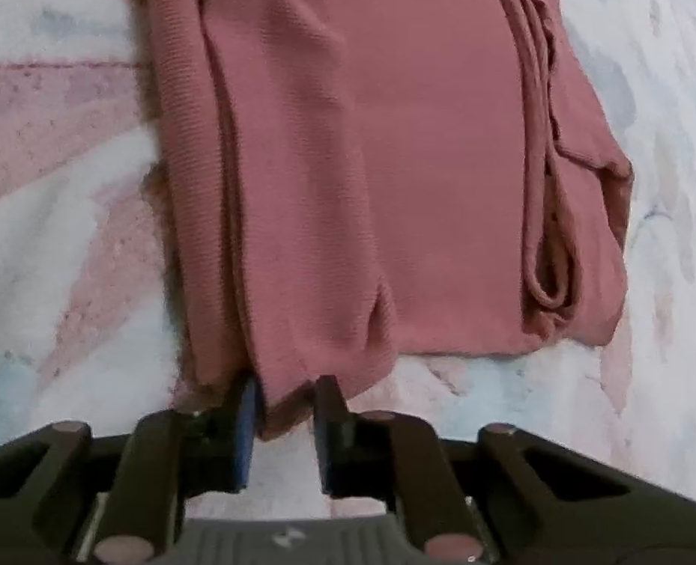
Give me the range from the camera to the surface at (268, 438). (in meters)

0.171 m

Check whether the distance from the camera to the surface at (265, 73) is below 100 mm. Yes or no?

No

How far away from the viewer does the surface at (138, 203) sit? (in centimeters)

15.6 cm

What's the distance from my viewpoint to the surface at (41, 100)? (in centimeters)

13.5 cm

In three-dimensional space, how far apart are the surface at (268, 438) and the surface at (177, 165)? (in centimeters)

8.9 cm

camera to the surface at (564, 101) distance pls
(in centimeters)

33.1 cm

